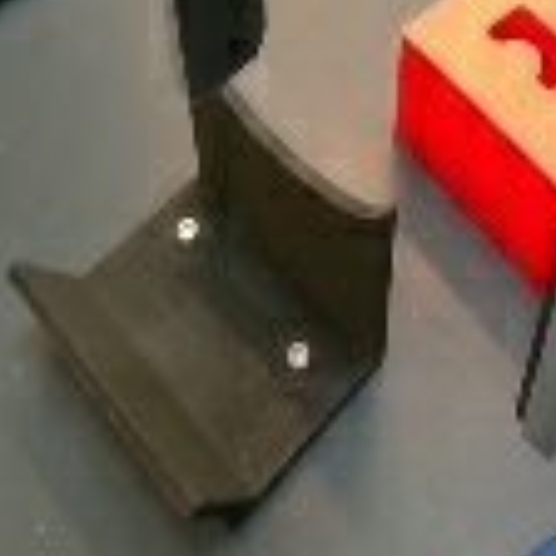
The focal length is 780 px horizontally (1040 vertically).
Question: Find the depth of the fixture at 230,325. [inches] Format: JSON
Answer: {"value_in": 13.7}

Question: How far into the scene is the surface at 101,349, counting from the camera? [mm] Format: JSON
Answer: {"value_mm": 320}

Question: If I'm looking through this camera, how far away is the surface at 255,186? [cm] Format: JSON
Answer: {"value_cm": 34.9}

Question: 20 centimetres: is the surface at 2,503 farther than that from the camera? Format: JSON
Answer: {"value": true}

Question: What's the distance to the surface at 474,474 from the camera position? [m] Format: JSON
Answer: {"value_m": 0.313}

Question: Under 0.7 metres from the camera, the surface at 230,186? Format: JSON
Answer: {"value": true}

